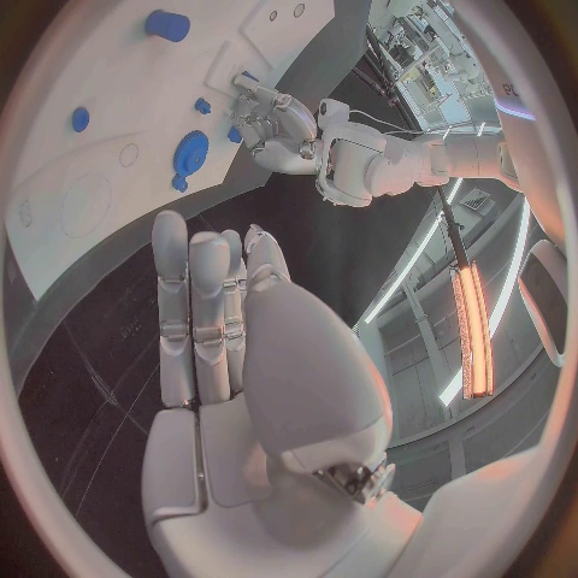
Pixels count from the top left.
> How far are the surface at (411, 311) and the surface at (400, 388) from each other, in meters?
Roughly 1.113 meters.
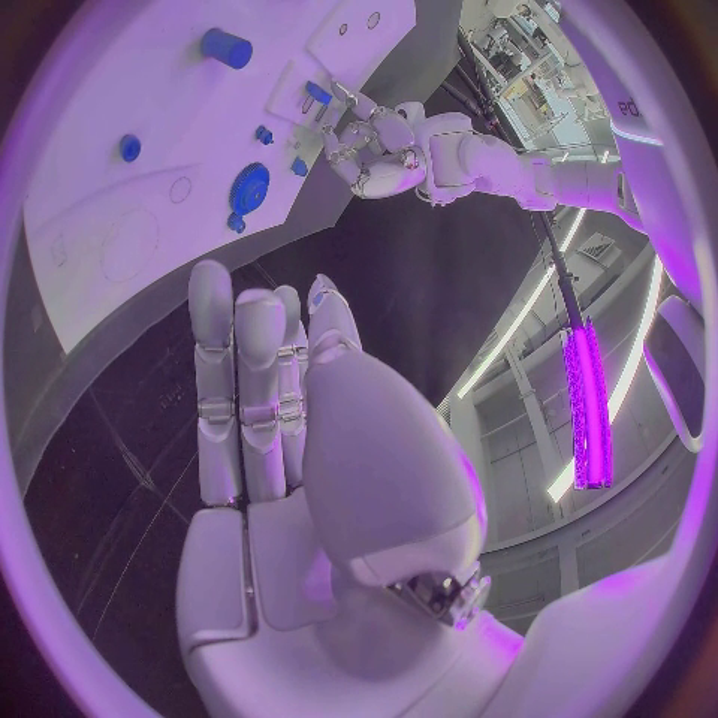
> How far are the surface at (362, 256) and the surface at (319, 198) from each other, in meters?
Roughly 0.602 meters.
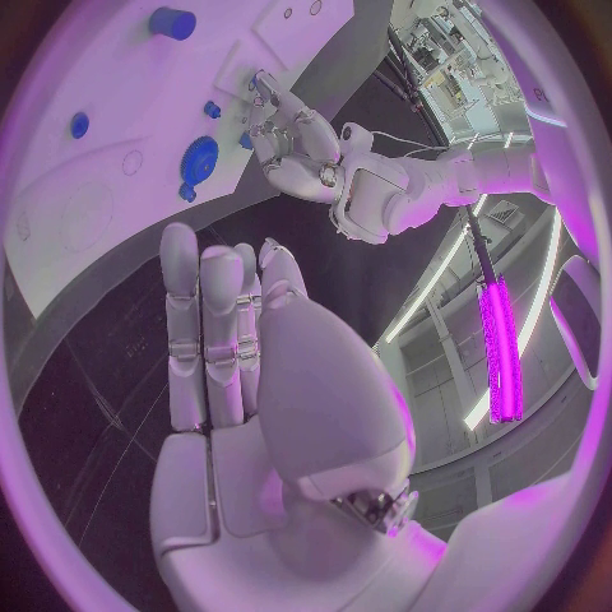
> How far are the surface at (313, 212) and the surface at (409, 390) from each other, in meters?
Roughly 2.738 meters.
